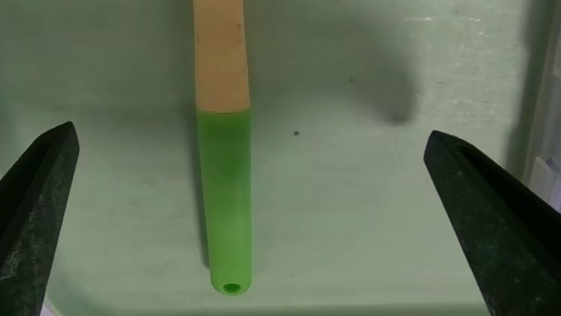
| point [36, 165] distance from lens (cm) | 9.6 |
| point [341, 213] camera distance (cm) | 16.0 |
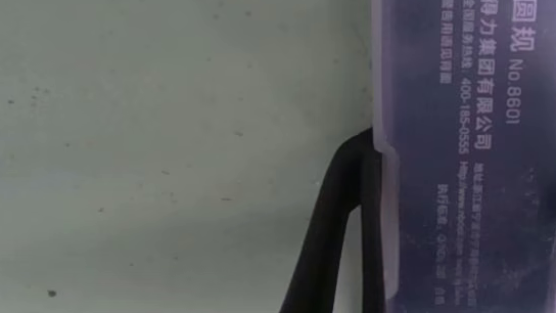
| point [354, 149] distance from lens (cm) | 14.1 |
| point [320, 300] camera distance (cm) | 10.8 |
